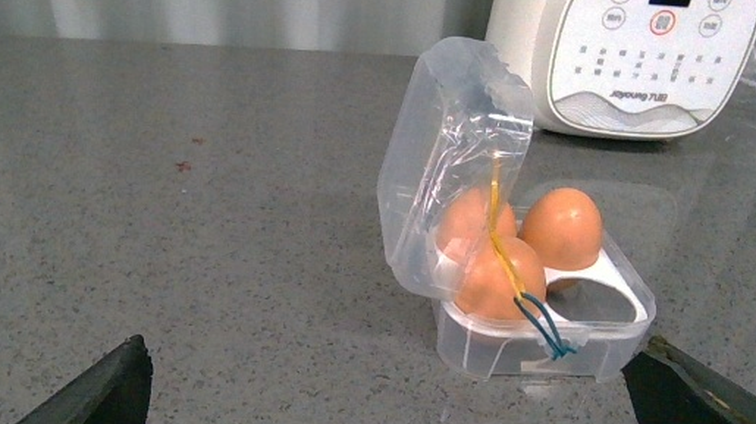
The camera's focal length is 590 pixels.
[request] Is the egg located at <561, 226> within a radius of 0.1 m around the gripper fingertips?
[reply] No.
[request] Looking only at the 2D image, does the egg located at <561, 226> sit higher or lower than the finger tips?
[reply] Higher.
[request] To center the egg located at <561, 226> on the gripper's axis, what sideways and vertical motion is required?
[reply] 0.103 m right, 0.072 m down.
